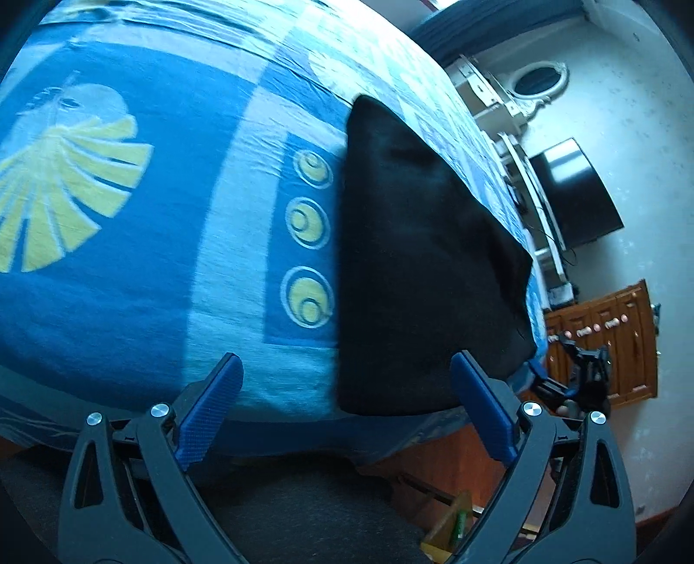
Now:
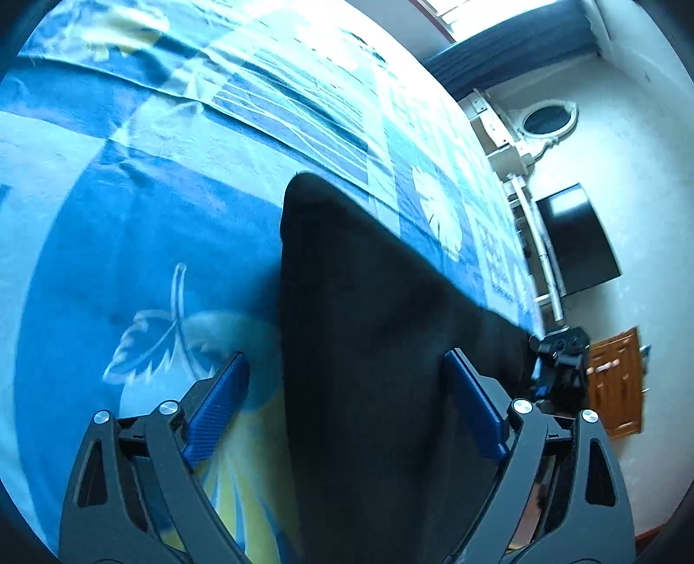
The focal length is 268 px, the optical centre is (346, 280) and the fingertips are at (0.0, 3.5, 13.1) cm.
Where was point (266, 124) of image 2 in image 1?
[162, 22]
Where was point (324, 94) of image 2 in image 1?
[228, 10]
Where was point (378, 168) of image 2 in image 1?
[259, 40]
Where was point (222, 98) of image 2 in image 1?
[137, 16]
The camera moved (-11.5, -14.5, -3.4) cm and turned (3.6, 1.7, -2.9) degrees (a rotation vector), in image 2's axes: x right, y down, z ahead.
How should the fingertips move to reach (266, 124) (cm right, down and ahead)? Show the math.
Same point in image 1: (162, 22)
Lens distortion: too large to triangulate
Depth by eye ≈ 15.6 cm
Right of the camera ≈ -5.5 cm
Down from the camera ≈ -10.7 cm
From the fingertips = (right, down, depth) − fingertips = (-5.5, -10.7, 15.6) − (0.0, 3.5, 13.1) = (-5.5, -14.2, 2.5) cm
Would the fingertips close on that exact spot? no
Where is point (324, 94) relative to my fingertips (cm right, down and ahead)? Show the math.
Same point in image 1: (228, 10)
Lens distortion: too large to triangulate
Depth by eye ≈ 22.5 cm
Right of the camera ≈ -2.2 cm
Down from the camera ≈ -19.0 cm
From the fingertips = (right, down, depth) − fingertips = (-2.2, -19.0, 22.5) − (0.0, 3.5, 13.1) = (-2.2, -22.5, 9.4) cm
Would the fingertips close on that exact spot? no
